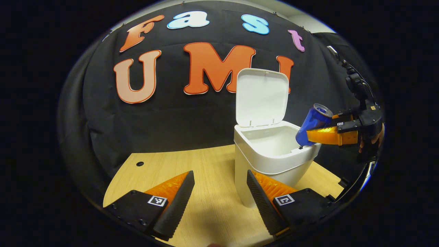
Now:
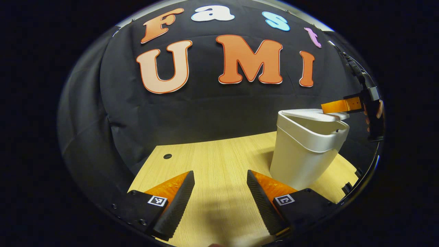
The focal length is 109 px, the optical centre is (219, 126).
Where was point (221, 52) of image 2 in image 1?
[187, 61]
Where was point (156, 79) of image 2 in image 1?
[128, 89]
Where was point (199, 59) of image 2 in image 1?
[167, 69]
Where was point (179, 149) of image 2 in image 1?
[151, 157]
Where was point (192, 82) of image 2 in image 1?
[159, 93]
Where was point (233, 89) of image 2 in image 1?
[200, 99]
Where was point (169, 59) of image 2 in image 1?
[140, 69]
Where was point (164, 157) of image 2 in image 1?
[136, 164]
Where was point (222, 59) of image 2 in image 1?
[188, 69]
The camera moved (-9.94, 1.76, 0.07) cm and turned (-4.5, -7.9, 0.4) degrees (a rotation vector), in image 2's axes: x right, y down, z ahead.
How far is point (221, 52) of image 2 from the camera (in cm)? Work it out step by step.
Match in image 1: (187, 61)
Lens distortion: too large to triangulate
Depth by eye: about 40.2 cm
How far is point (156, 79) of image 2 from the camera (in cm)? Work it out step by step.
Match in image 1: (128, 89)
Lens distortion: too large to triangulate
Depth by eye: about 42.2 cm
